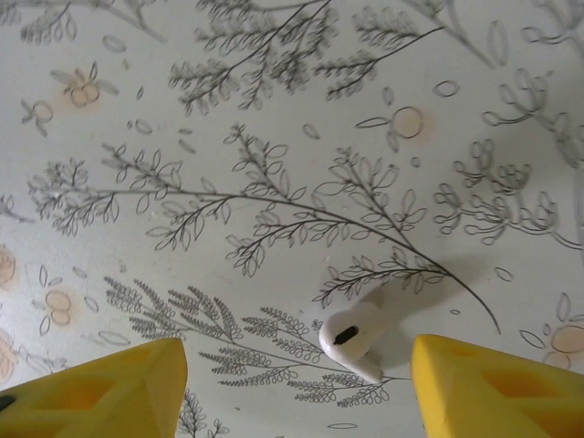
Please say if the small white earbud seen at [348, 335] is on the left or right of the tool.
Right
